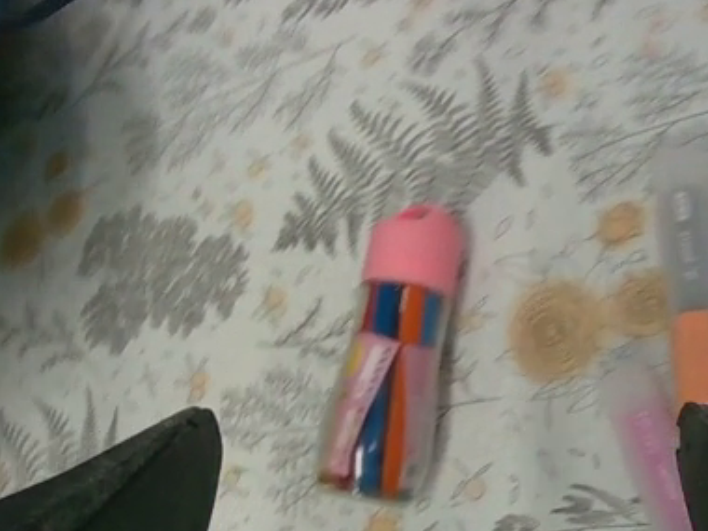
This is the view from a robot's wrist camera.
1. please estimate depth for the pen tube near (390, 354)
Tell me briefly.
Somewhere near 340mm.
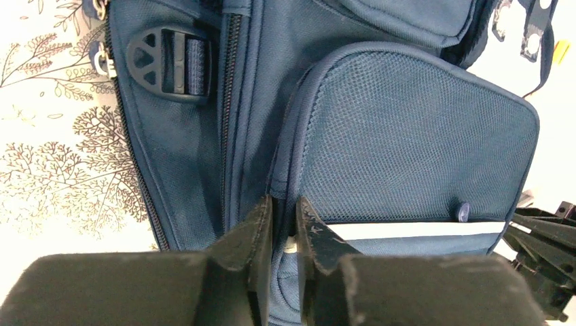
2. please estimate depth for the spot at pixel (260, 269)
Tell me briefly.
Somewhere near 78mm.
